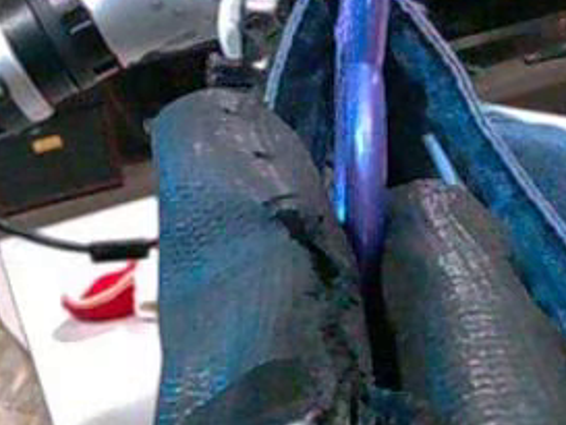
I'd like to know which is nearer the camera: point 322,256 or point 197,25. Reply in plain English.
Point 322,256 and point 197,25 differ in depth, and the closer of them is point 322,256.
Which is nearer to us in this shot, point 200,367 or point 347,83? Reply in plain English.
Comparing how far point 200,367 and point 347,83 are from the camera, the nearer is point 200,367.
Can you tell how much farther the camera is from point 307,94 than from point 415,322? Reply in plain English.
How much farther point 307,94 is than point 415,322 from the camera: 5.6 cm.
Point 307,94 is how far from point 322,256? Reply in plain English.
Straight-line distance, point 322,256 to point 307,94: 5.9 cm.
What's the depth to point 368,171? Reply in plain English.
From the viewpoint of this photo, point 368,171 is 8.7 cm away.
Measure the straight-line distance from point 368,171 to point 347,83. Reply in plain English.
Point 368,171 and point 347,83 sit about 1.3 cm from each other.
